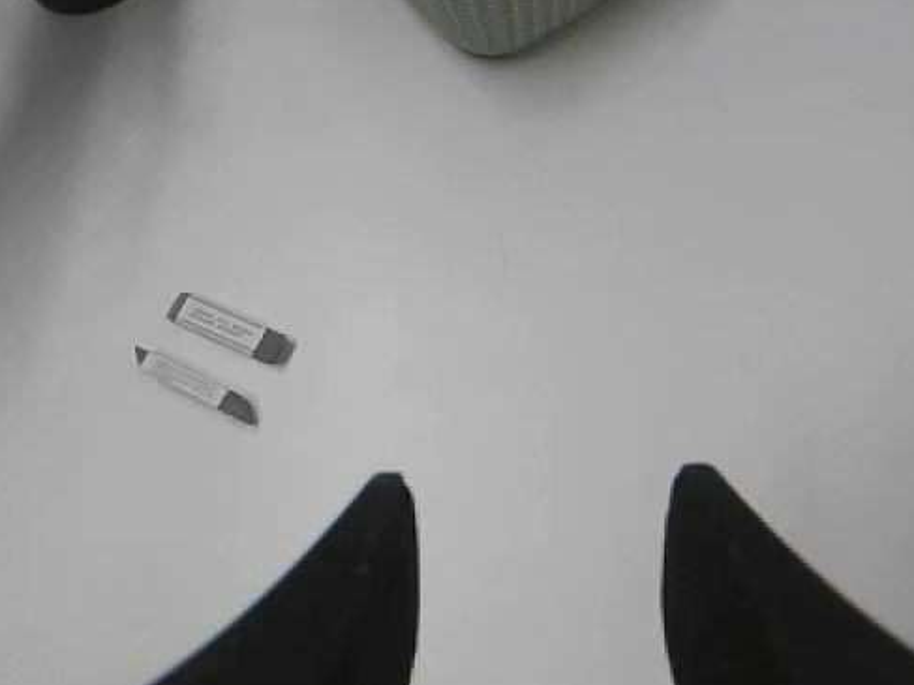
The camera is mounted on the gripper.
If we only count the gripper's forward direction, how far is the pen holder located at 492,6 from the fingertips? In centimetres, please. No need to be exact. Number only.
35
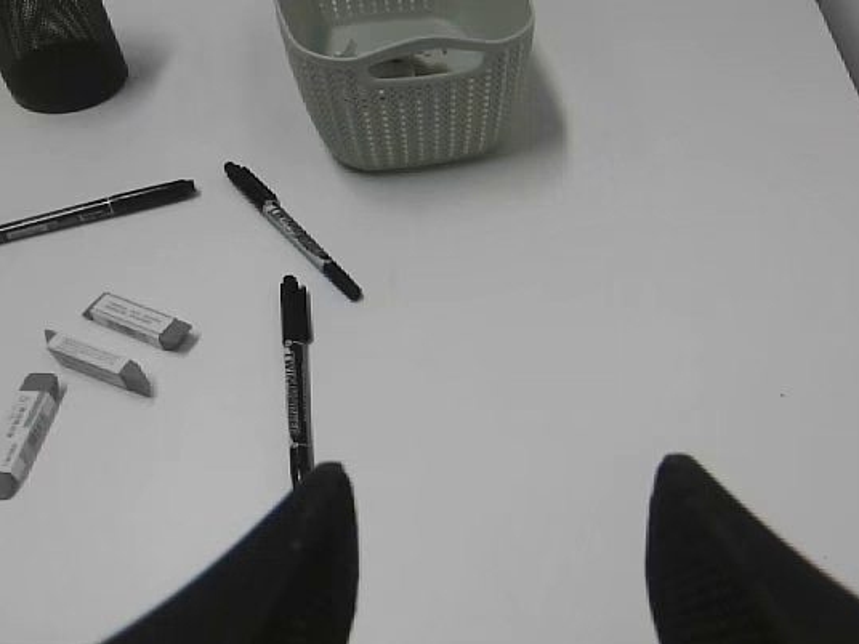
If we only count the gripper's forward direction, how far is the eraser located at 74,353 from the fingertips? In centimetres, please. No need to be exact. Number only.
27
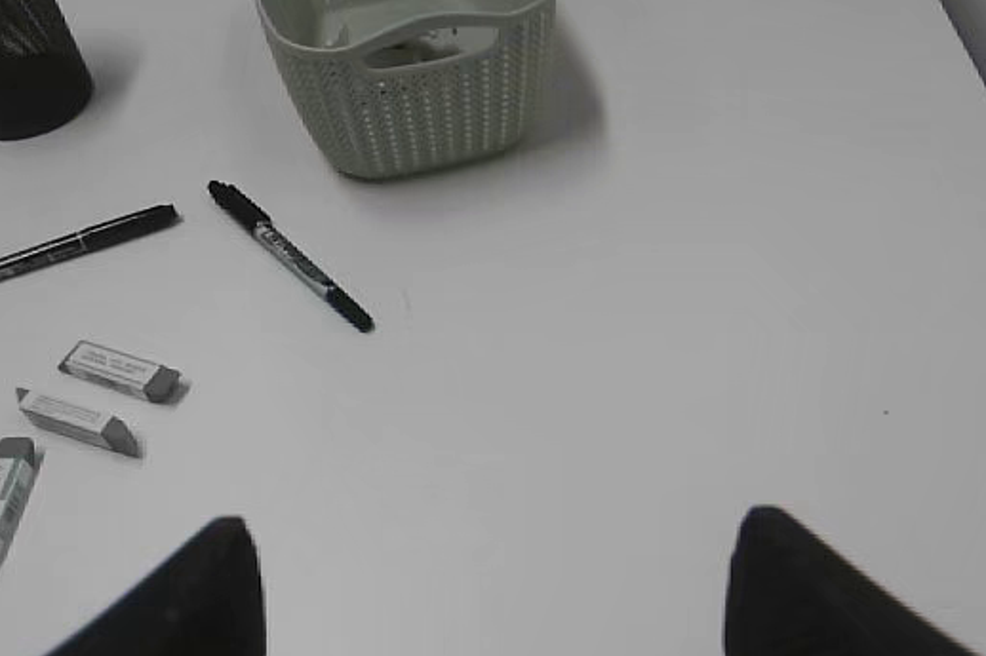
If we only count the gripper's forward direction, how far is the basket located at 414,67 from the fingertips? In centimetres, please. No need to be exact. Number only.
38
